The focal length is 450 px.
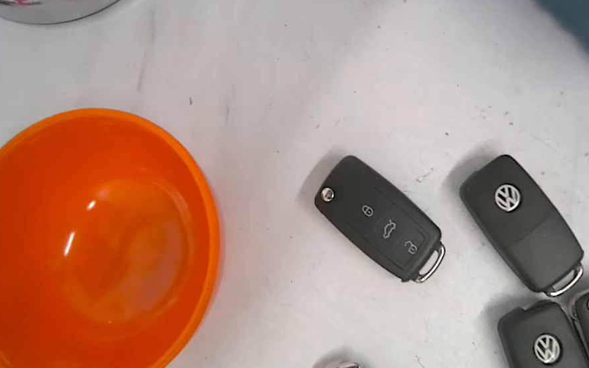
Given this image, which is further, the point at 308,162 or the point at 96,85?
the point at 96,85

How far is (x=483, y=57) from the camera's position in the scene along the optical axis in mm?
231

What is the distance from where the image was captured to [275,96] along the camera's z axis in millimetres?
244

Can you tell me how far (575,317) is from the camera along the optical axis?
20.1 cm

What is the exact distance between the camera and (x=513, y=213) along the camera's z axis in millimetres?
204

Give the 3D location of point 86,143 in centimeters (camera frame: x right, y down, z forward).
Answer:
(-9.3, -1.7, 21.5)

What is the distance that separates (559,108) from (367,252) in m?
0.124

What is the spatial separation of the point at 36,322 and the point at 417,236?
171mm

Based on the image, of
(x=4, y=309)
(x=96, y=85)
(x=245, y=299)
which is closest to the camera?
(x=4, y=309)

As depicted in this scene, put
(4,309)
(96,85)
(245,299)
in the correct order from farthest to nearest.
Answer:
1. (96,85)
2. (245,299)
3. (4,309)

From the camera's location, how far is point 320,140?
238 mm

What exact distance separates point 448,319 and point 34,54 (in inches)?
10.30

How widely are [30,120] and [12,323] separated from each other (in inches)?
4.37

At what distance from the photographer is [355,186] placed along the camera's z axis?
21.8 centimetres

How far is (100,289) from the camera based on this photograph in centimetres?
22.3

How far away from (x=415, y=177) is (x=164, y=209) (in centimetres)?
12.9

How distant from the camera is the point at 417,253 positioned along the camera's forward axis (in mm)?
211

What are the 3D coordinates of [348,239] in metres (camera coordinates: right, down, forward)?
(0.028, 0.026, 0.217)

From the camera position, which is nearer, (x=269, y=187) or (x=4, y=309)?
(x=4, y=309)

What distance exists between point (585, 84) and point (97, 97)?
0.861ft

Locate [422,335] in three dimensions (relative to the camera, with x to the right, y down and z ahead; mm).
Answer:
(66, 71, 219)

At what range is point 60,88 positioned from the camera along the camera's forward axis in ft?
0.856
